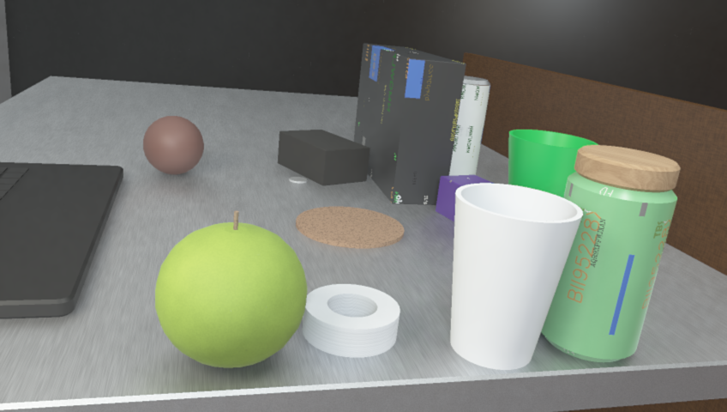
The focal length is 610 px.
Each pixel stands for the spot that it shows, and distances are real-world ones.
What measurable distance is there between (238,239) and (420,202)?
371 mm

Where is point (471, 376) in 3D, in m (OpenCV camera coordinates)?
(0.063, 0.099, 0.355)

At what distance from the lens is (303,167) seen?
726mm

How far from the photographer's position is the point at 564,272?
1.245ft

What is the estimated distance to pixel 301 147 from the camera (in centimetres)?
72.5

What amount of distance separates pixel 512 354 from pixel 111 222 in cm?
35.4

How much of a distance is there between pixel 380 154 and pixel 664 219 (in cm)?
39.5

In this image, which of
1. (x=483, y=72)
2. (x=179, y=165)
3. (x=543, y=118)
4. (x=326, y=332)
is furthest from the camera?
(x=483, y=72)

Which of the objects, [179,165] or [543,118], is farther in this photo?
[543,118]

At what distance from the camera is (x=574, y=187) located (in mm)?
370

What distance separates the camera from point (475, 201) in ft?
1.270

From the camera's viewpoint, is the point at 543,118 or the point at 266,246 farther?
the point at 543,118

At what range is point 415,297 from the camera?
44.7cm

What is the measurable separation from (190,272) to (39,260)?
0.566 feet

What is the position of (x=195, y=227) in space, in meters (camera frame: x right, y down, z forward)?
(-0.148, 0.018, 0.536)

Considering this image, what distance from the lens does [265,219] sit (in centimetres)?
57.3

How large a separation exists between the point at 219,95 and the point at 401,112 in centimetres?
71.1

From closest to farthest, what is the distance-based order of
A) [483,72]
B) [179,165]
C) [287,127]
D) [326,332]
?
[326,332] < [179,165] < [287,127] < [483,72]

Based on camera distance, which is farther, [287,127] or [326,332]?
[287,127]

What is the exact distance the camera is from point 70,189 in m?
0.561

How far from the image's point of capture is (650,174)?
344 mm

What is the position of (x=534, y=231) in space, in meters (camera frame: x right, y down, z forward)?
(0.092, 0.014, 0.327)

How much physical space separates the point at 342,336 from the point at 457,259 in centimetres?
8.2
